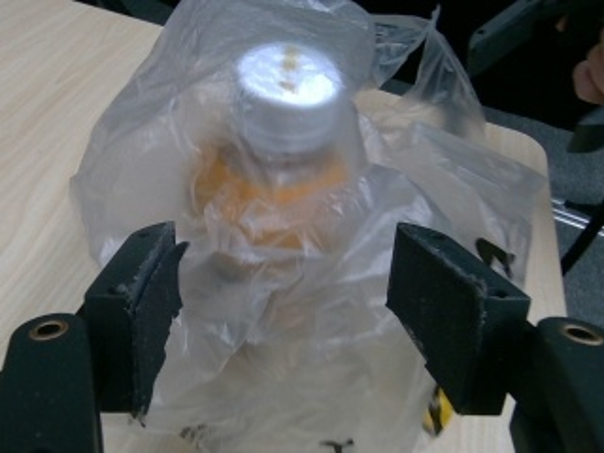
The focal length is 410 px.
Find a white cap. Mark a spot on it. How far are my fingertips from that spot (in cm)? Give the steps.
Where the fingertips would meet: pixel (284, 253), depth ~ 11.4 cm
White cap: pixel (289, 102), depth ~ 10.5 cm
Ahead = object depth - fingertip depth = 10.5 - 11.4 = -0.9 cm
Right of the fingertips ~ 0.1 cm
Down from the fingertips ~ -3.9 cm
Total distance = sqrt(ahead**2 + right**2 + down**2) = sqrt((-0.9)**2 + 0.1**2 + (-3.9)**2) = 4.0 cm
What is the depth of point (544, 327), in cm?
6.6
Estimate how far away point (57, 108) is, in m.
0.343
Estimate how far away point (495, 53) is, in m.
0.223
